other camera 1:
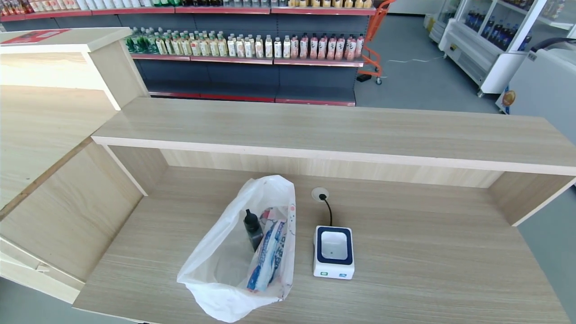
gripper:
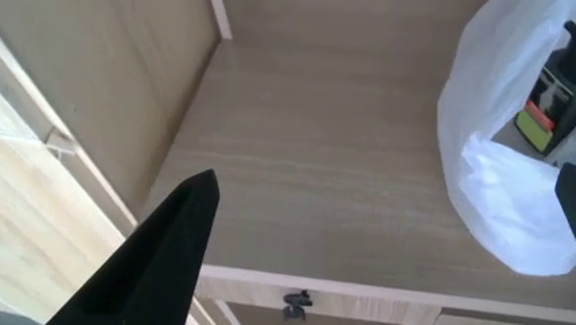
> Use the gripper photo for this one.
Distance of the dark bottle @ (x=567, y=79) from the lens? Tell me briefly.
I'd estimate 38.5 cm.
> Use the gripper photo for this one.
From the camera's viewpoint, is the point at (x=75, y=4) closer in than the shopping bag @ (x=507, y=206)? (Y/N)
N
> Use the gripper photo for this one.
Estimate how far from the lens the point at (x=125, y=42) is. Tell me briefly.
44.0 cm or so.
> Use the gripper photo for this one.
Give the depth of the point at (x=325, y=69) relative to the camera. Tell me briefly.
Around 55.7 cm.
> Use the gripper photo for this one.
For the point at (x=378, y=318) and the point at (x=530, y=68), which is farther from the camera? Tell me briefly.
The point at (x=378, y=318) lies farther out.
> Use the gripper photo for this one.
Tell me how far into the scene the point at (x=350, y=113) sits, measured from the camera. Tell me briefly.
Approximately 50.8 cm.
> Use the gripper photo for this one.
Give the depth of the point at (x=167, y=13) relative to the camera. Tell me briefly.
Roughly 49.6 cm from the viewpoint.
